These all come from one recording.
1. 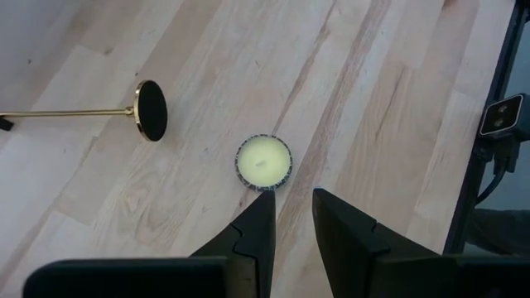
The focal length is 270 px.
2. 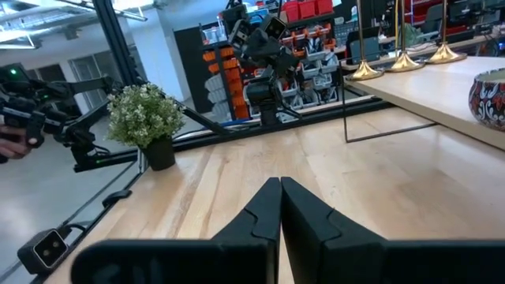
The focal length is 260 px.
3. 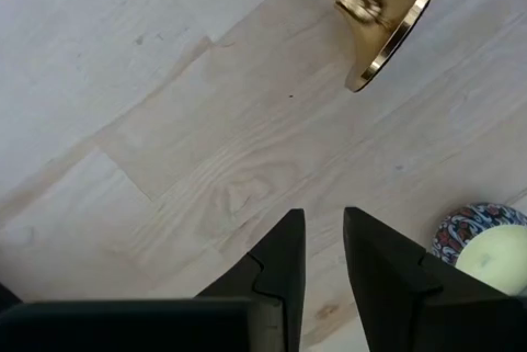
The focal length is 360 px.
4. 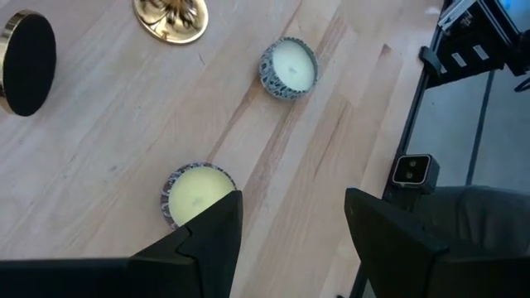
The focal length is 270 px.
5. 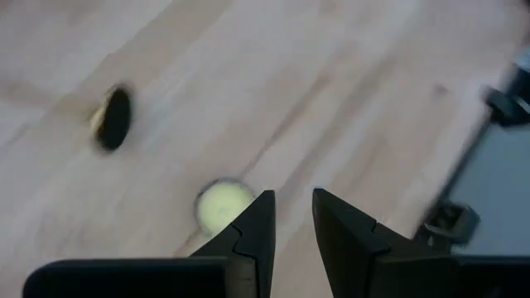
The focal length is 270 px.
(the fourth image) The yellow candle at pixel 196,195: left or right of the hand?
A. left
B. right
A
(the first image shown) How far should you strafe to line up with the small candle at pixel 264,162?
14 millimeters left.
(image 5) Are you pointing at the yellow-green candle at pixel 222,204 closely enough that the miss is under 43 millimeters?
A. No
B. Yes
A
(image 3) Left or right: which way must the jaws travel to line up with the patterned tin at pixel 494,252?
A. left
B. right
B
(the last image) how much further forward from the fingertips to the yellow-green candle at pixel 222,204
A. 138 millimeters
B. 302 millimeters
A
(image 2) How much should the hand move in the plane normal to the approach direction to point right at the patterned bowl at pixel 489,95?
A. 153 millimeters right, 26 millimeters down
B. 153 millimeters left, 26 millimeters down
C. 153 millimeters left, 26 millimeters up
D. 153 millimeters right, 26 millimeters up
D
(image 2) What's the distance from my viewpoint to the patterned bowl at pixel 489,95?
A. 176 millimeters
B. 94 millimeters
A
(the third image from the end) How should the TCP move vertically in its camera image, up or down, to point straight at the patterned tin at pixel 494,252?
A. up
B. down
B
